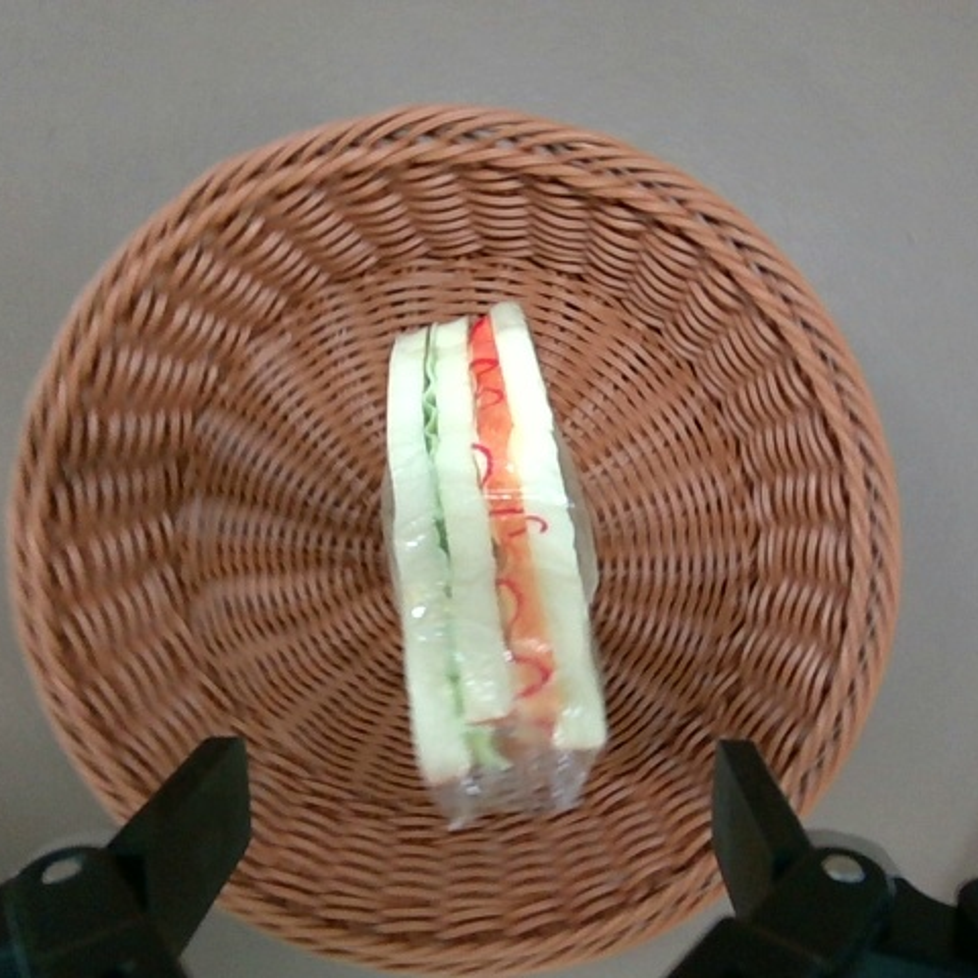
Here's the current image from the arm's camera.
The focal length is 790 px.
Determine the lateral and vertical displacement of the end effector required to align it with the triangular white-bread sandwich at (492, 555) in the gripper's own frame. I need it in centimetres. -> Go 0.2 centimetres to the left and 3.0 centimetres up.
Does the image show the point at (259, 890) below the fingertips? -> Yes.
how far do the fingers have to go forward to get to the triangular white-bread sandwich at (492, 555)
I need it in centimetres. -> I'd say 4.8 centimetres.
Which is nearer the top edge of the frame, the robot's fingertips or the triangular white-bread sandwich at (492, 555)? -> The triangular white-bread sandwich at (492, 555) is closer to the top edge than the robot's fingertips.
